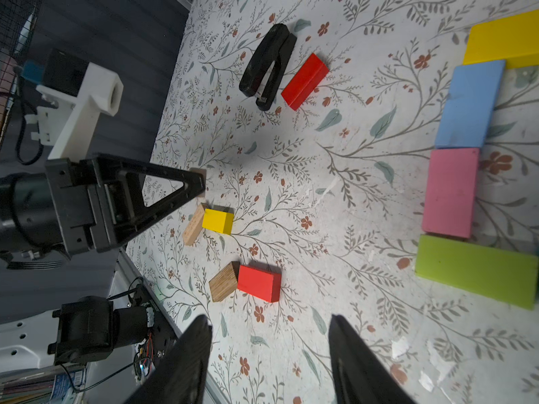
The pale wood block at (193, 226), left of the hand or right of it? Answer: left
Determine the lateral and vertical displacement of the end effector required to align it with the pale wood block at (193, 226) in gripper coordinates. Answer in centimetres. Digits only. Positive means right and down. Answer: -13.8, 12.8
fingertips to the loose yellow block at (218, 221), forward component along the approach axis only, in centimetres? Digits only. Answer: 23.5
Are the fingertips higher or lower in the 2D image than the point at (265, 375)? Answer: higher
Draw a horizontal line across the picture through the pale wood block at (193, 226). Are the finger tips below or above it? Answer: below
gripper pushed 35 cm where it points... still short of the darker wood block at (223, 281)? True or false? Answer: false
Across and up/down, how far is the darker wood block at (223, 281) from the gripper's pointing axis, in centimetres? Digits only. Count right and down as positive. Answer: -6.9, 15.0
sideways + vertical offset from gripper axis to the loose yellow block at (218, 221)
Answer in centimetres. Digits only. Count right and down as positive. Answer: -8.5, 9.7
